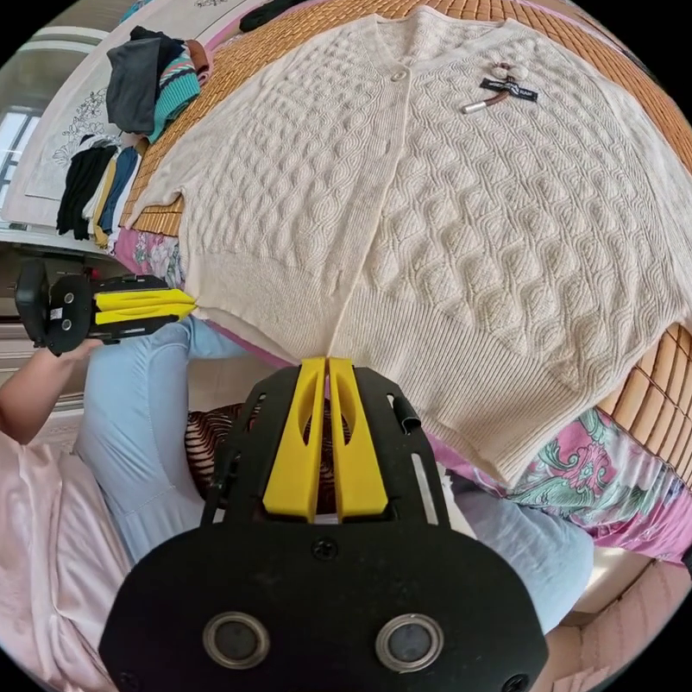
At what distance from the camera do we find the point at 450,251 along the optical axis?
141 millimetres

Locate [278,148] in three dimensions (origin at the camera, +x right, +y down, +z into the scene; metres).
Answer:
(-0.067, -0.211, 0.201)

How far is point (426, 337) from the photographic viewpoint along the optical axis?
149 mm

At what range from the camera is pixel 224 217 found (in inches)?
8.84

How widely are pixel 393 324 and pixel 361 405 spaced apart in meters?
0.083

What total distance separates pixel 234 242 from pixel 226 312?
0.074 metres

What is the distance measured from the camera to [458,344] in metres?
0.140

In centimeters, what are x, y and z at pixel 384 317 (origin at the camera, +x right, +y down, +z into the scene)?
(2.6, -1.9, 16.0)

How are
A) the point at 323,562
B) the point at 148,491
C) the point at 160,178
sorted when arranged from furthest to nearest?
the point at 160,178 → the point at 148,491 → the point at 323,562

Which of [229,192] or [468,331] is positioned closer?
[468,331]

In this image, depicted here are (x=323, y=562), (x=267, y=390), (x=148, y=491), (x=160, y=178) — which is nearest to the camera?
(x=323, y=562)

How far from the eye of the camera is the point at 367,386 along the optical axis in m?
0.098

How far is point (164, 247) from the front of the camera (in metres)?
0.308

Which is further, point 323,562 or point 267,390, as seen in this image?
point 267,390

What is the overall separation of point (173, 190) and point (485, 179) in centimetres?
42.6

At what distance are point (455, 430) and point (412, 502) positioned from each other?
9.7 cm

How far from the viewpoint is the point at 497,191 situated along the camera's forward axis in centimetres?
12.6

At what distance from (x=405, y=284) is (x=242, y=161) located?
0.813 feet

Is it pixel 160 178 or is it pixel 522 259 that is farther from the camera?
pixel 160 178

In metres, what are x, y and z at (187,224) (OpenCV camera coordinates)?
(-0.203, -0.163, 0.251)

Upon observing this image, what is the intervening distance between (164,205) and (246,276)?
1.030 feet

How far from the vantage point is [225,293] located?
0.226 meters

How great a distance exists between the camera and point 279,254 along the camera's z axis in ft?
0.636
